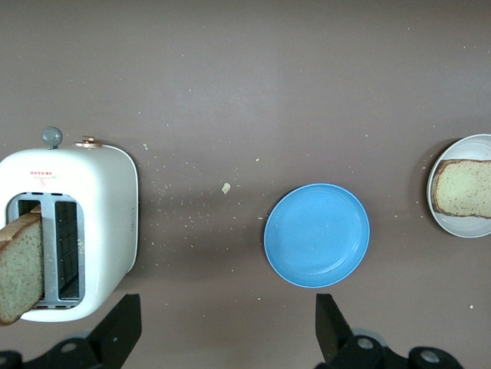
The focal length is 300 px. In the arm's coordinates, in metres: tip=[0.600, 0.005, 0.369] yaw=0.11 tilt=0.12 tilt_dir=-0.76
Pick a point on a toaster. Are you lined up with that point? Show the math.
Toaster: pixel (82, 184)
Going straight down, the gripper lands at: (225, 184)
Error right in the image: about -0.172 m
Error up in the image: about 0.034 m
Image right, in the arm's axes = (cos(yaw), sin(yaw)) = (cos(0.11), sin(0.11)) = (0.994, 0.110)
Image up, in the arm's axes = (-sin(yaw), cos(yaw)) = (-0.110, 0.994)
Move = error right * image right + error up * image up = -0.172 * (0.994, 0.110) + 0.034 * (-0.110, 0.994) = (-0.175, 0.015) m
Goal = tip + move = (0.600, 0.005) + (-0.175, 0.015) = (0.425, 0.020) m
Length of the move = sqrt((-0.175)^2 + 0.015^2) = 0.176 m
Lined up (within 0.02 m)? 0.176 >= 0.02, so no
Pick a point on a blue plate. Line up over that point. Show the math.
Blue plate: pixel (317, 227)
Going straight down, the gripper lands at: (225, 184)
Error right in the image: about 0.170 m
Error up in the image: about -0.085 m
Image right, in the arm's axes = (cos(yaw), sin(yaw)) = (cos(0.11), sin(0.11)) = (0.994, 0.110)
Image up, in the arm's axes = (-sin(yaw), cos(yaw)) = (-0.110, 0.994)
Move = error right * image right + error up * image up = 0.170 * (0.994, 0.110) + (-0.085) * (-0.110, 0.994) = (0.178, -0.066) m
Goal = tip + move = (0.600, 0.005) + (0.178, -0.066) = (0.778, -0.061) m
Length of the move = sqrt(0.178^2 + (-0.066)^2) = 0.190 m
Lined up before the move (within 0.02 m)? 0.190 >= 0.02, so no
